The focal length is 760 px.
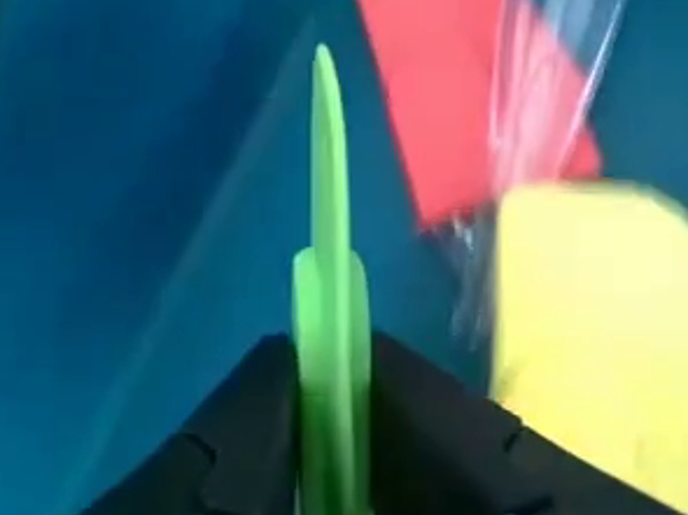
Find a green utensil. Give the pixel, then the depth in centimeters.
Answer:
[325, 243], 10.0 centimeters

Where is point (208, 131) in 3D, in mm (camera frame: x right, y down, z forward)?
(-28, -26, 150)

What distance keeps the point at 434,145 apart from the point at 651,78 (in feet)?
0.132

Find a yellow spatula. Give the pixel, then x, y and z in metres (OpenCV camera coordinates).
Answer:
(609, 348), at (0.038, 0.013, 0.116)

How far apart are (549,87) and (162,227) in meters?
0.076

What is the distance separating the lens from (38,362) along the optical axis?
5.25 inches

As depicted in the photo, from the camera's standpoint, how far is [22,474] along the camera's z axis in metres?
0.141

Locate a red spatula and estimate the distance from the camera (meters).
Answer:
(441, 22), 0.139 meters

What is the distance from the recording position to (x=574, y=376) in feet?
0.378

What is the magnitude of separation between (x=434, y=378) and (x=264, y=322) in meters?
0.067

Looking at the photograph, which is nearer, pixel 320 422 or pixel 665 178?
pixel 320 422

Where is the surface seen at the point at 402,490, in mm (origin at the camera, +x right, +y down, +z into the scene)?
(6, 25, 84)

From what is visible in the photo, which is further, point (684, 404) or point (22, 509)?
point (22, 509)

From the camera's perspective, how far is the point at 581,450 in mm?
113

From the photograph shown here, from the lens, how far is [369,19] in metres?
0.145

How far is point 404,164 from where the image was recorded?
0.138 m

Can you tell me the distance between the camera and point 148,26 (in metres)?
0.125

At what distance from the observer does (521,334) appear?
4.63 inches

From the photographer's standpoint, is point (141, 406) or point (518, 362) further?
point (141, 406)

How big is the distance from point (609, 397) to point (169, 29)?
0.303ft
